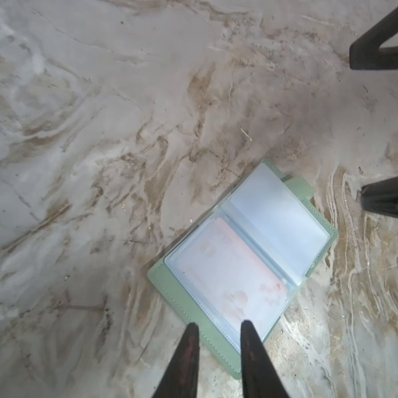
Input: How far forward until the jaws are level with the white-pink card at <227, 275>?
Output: 8 cm.
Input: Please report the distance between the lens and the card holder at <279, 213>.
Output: 21 cm.
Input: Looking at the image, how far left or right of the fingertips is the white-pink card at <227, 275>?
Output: Right: 1 cm.
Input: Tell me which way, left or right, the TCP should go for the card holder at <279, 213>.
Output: Right.
